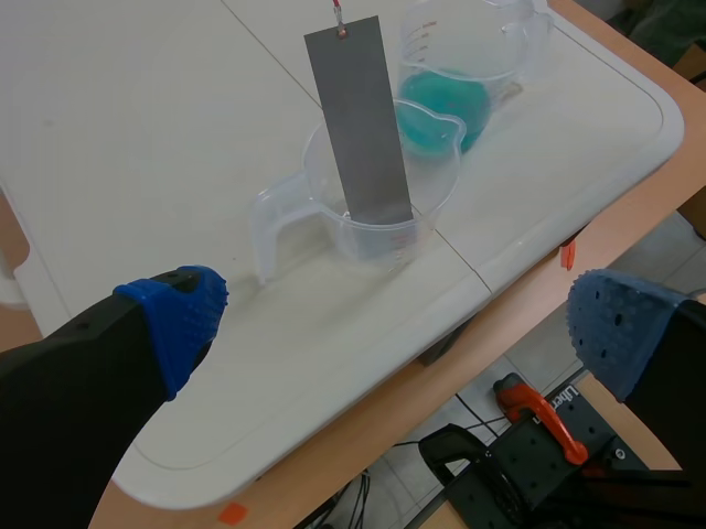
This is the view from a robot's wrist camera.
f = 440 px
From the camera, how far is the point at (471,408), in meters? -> 1.157 metres, roughly.
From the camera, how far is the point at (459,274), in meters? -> 0.315 metres, roughly.
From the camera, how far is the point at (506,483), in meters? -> 0.416 metres, roughly.
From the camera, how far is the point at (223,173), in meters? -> 0.346 metres, roughly.
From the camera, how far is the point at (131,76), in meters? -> 0.386 metres, roughly.
